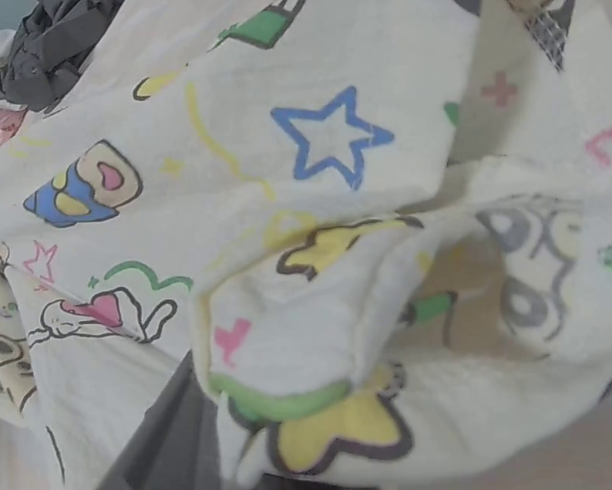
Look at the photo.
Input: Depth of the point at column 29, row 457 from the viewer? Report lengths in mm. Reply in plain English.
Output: The camera sees the point at column 29, row 457 at a depth of 217 mm.
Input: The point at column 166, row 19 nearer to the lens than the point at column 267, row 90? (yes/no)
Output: No.
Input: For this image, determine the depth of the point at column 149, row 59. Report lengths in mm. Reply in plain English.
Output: Seen from the camera, the point at column 149, row 59 lies at a depth of 289 mm.
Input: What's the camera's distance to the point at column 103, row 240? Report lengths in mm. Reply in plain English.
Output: The z-distance from the camera to the point at column 103, row 240 is 131 mm.
